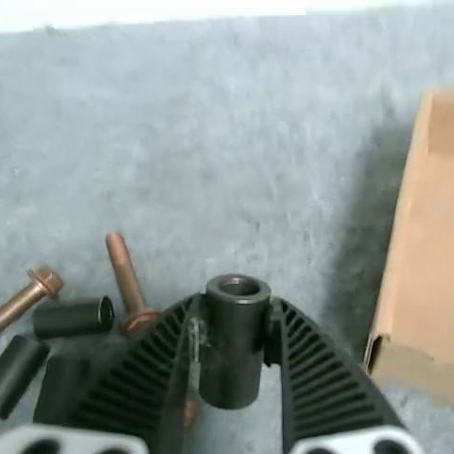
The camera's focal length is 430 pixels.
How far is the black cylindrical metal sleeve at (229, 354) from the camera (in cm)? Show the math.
Real span: about 4.0 cm
Edge pixels: (222, 407), (240, 274)
Apparent span = sqrt((240 - 222)^2 + (407 - 274)^2) = 134 px
Distance from the camera = focal length * real span / apparent span = 430 * 4.0 / 134 = 12.8 cm
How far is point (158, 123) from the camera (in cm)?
31.4
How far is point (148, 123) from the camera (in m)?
0.315
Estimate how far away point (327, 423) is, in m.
0.082
